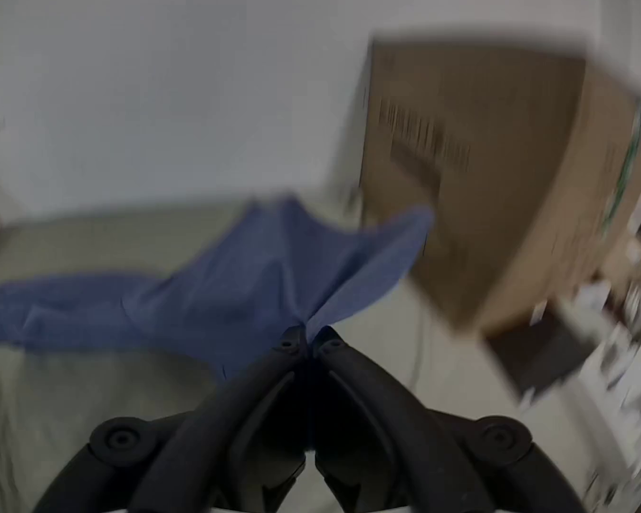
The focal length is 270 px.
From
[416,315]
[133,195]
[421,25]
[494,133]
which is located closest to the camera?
[494,133]

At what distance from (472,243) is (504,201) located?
0.094 meters

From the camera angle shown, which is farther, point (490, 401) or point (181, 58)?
point (181, 58)

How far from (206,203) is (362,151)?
19.92 inches

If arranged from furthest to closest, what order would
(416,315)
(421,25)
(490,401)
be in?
1. (421,25)
2. (416,315)
3. (490,401)

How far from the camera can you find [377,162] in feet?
2.275

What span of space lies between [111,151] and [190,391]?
707 mm

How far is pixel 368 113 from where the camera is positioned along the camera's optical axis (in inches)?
27.00

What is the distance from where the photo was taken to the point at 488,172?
1.044ft

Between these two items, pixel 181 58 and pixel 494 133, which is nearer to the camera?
pixel 494 133

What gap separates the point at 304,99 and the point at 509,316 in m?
0.706

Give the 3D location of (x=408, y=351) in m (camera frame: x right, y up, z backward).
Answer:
(0.144, -0.158, -0.416)

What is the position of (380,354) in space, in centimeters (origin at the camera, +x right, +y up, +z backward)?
(9.6, -15.8, -41.1)

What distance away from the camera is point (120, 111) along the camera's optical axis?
53.3 centimetres

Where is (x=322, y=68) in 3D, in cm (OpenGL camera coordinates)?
(1.0, 49.7, -59.9)

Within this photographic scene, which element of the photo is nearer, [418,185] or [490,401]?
[490,401]

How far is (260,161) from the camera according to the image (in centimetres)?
74.2

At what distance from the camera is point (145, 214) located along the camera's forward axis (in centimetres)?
68.4

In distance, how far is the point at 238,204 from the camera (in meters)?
0.750

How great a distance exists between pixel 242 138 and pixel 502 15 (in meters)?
1.007

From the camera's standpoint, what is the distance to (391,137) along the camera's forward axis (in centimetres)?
58.7

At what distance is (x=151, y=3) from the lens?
0.367 meters

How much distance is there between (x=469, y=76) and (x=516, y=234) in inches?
9.40
